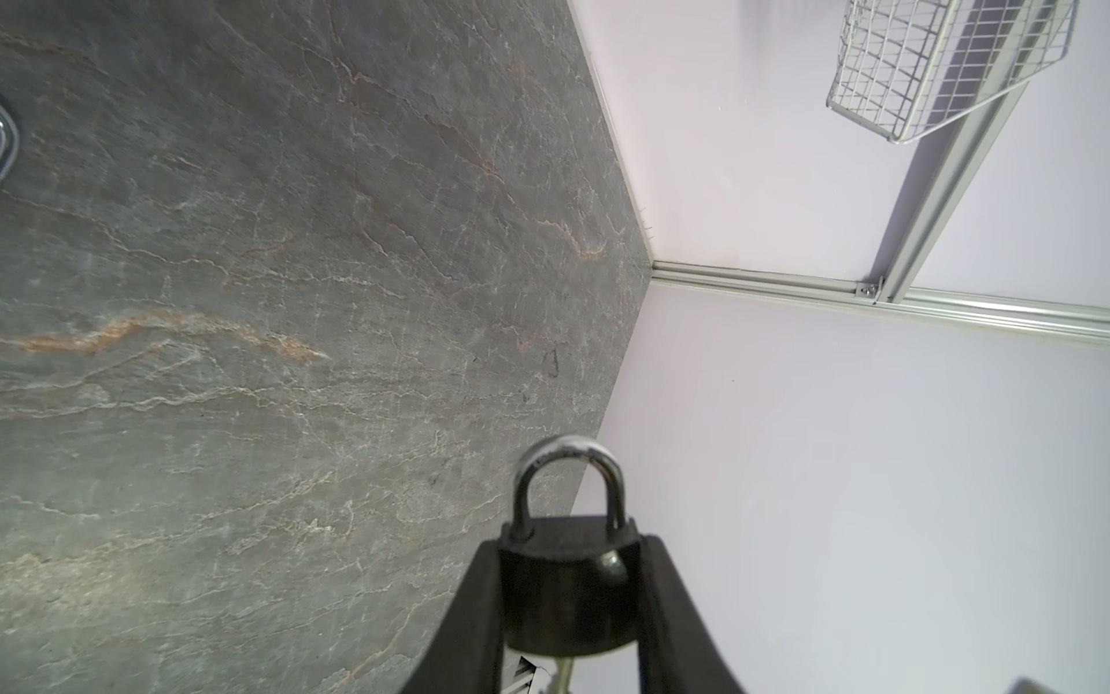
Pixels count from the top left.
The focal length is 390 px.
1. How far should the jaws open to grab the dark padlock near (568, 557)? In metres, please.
Probably around 0.030 m.
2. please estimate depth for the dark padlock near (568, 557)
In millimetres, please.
Roughly 80 mm.
